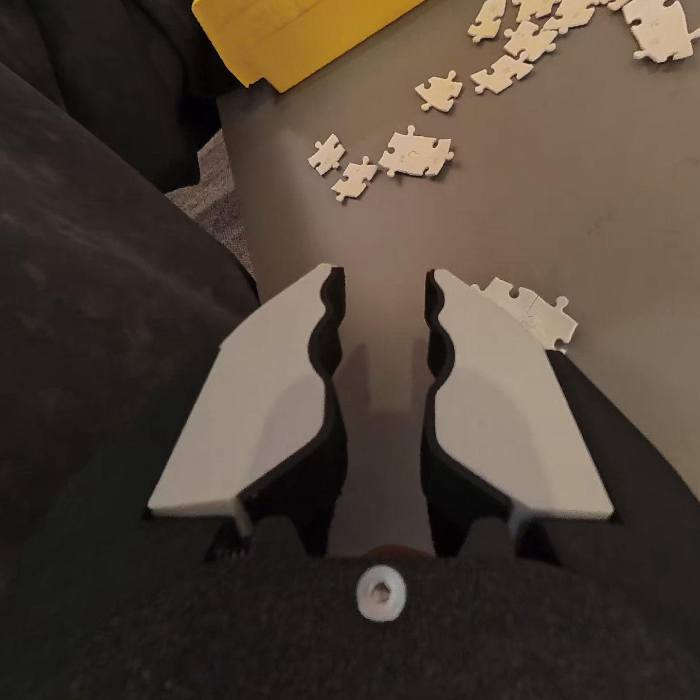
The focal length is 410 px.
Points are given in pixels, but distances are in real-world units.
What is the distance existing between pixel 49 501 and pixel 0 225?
0.414 ft

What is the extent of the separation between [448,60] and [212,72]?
26.9cm

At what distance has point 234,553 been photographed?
6.9 cm

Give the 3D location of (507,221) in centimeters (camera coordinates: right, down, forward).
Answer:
(9.6, -7.9, 23.4)

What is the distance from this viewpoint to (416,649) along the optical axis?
0.05 m

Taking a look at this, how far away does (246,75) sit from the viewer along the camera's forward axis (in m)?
0.36

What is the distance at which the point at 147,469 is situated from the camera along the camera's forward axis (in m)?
0.07

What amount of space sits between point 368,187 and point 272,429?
0.26 meters

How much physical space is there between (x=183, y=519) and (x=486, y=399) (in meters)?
0.06

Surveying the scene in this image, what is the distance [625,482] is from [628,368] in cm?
15.1

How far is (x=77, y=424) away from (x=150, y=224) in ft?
0.46

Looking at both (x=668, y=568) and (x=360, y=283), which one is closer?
(x=668, y=568)

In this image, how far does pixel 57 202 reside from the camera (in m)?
0.23

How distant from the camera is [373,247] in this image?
282 mm

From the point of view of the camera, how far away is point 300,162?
1.126ft

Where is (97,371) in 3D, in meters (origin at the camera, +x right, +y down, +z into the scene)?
(-0.123, 0.008, 0.221)

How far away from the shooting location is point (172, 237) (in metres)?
0.29

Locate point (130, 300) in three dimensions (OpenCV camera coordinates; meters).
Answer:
(-0.121, -0.031, 0.243)

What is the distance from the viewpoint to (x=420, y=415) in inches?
9.30
